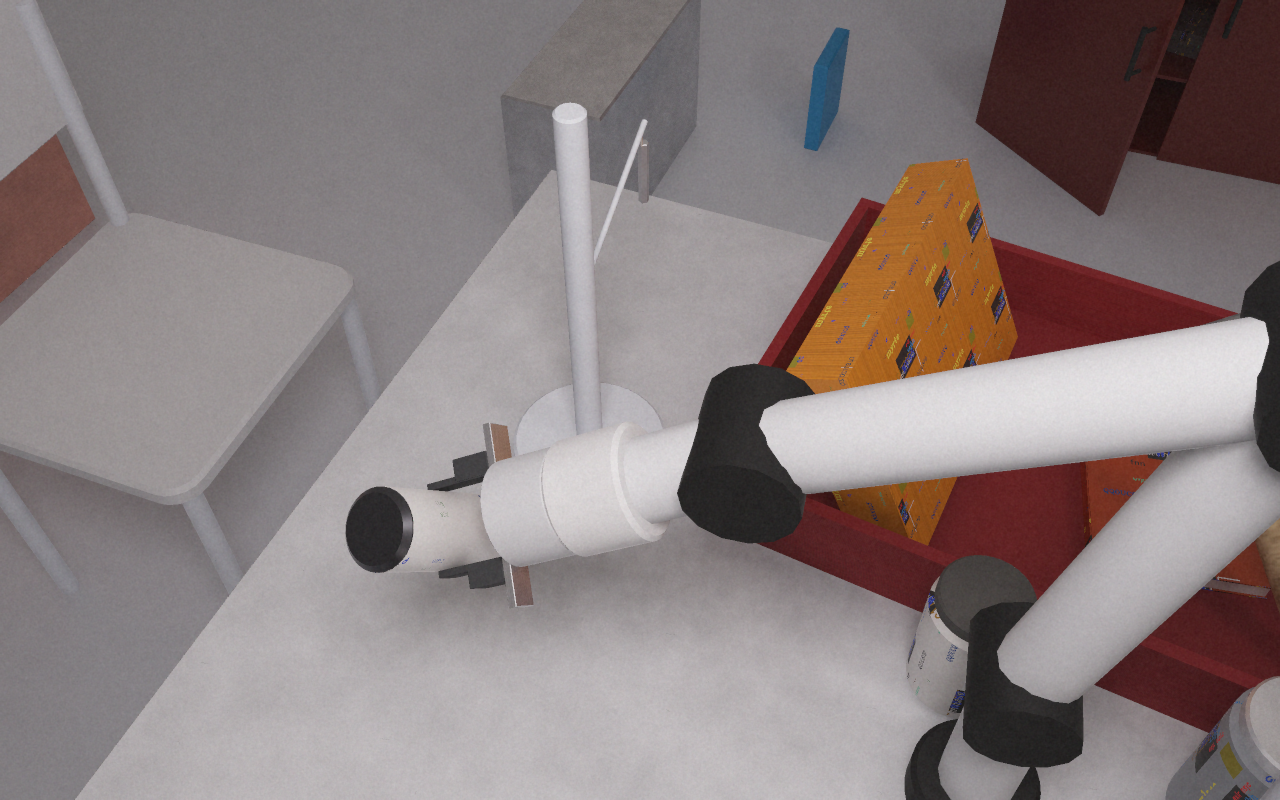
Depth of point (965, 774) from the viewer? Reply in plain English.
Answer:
Its depth is about 0.789 m.
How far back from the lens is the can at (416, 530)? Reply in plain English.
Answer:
Maybe 0.700 m.
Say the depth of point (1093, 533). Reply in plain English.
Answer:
Looks like 0.991 m.
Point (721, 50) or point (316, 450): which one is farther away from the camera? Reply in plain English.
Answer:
I'd go with point (721, 50).
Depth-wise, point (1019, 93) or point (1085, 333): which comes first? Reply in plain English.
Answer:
It's point (1085, 333).
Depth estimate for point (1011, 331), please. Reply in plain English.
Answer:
It's about 1.122 m away.
